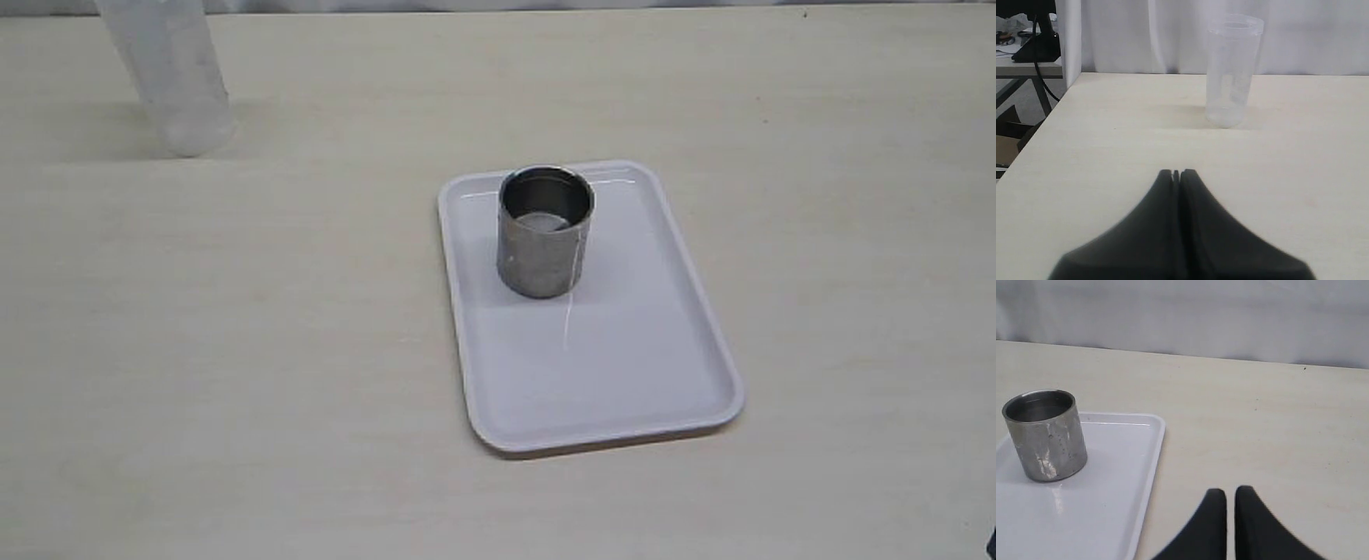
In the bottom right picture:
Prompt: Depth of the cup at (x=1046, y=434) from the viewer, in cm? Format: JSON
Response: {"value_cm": 36.0}

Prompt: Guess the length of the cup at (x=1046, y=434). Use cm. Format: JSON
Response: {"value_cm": 10.6}

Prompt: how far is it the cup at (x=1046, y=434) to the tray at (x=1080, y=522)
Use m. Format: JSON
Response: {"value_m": 0.098}

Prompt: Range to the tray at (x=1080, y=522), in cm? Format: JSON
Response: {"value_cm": 34.3}

